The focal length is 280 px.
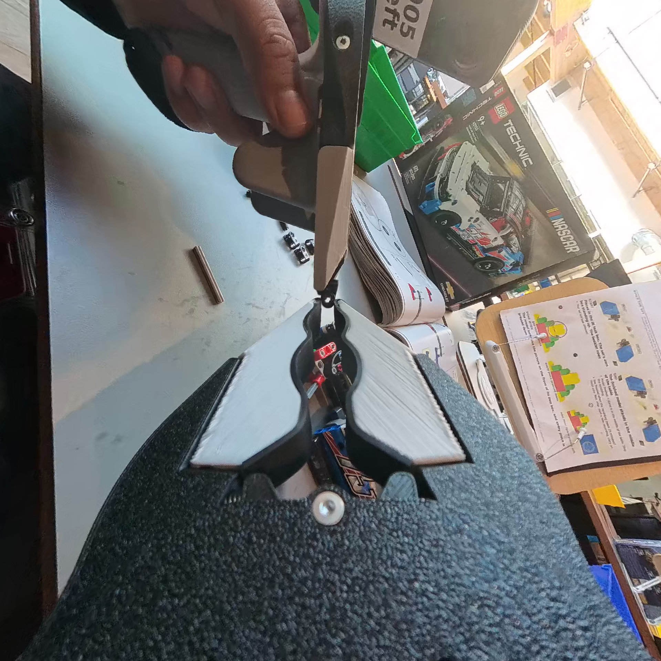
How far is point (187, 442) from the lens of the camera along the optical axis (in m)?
0.067

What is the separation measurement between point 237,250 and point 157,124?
98mm

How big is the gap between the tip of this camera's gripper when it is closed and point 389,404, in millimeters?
84

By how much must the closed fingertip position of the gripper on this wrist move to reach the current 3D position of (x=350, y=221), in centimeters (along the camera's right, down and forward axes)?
(2.6, -12.4, 19.9)

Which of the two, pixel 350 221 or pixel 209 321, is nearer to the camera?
pixel 209 321

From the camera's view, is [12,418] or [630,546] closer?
[12,418]

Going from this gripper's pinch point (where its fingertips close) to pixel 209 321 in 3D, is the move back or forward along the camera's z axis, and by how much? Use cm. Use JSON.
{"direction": "forward", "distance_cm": 2.0}

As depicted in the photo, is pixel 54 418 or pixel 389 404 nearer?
pixel 389 404

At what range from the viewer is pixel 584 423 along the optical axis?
0.471 meters

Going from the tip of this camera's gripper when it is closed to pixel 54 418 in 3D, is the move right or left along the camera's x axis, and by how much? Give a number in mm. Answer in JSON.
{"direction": "left", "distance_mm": 107}

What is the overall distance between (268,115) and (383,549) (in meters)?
0.162

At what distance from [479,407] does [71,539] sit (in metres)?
0.148

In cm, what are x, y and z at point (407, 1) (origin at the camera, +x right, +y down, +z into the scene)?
(4.1, -17.3, 14.6)

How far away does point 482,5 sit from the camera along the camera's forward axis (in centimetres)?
13.5

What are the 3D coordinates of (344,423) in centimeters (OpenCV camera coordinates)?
(1.0, 6.5, 19.5)

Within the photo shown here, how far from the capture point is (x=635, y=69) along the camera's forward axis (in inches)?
180.22

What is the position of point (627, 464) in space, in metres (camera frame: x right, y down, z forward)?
(0.486, 0.219, 0.454)

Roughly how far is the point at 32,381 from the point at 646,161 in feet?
26.353

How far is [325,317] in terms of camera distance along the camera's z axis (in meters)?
0.267

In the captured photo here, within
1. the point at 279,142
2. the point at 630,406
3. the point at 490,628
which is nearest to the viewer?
the point at 490,628

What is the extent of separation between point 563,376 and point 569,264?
20.6 centimetres

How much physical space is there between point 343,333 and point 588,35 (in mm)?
8574

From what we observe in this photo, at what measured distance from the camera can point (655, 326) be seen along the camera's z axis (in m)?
0.478

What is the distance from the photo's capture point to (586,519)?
1417 mm

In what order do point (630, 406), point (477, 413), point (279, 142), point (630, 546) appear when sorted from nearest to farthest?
point (477, 413) < point (279, 142) < point (630, 406) < point (630, 546)

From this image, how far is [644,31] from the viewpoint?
4559 millimetres

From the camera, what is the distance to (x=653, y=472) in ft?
1.473
